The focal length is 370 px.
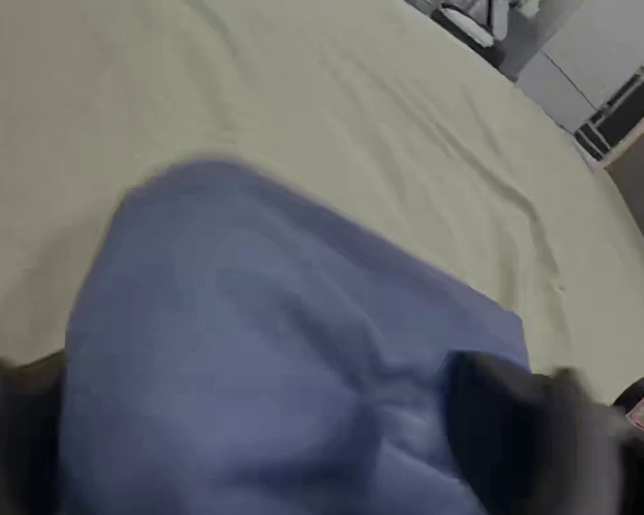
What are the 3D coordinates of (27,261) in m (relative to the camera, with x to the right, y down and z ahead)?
(-0.117, 0.007, 0.120)

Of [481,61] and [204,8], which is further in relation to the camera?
[481,61]

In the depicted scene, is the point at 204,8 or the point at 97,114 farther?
the point at 204,8

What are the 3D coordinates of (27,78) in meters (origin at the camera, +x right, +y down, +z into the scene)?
(-0.169, -0.096, 0.151)

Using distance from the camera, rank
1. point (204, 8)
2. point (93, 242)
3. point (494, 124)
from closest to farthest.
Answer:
point (93, 242) → point (204, 8) → point (494, 124)

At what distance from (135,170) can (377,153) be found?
0.197 m

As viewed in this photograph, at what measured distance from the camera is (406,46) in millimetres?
527

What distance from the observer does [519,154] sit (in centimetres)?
53.6

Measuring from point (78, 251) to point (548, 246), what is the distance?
0.464m

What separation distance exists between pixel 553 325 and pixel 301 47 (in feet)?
1.220

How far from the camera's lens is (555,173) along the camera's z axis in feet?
2.077

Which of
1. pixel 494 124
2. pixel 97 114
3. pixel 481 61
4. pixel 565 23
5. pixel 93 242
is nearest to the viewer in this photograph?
pixel 93 242

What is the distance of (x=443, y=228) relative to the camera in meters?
0.294

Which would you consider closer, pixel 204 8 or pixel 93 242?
pixel 93 242

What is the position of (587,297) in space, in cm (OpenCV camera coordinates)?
(34.6, 6.8, 41.5)

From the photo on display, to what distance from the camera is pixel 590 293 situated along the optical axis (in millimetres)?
431

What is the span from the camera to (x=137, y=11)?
232mm

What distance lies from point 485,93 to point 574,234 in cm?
32.4

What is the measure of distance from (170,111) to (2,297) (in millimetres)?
145

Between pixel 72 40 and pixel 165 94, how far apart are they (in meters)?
0.083

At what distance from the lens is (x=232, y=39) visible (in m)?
0.279

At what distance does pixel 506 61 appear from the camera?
3020mm

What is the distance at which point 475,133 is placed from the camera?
18.27 inches
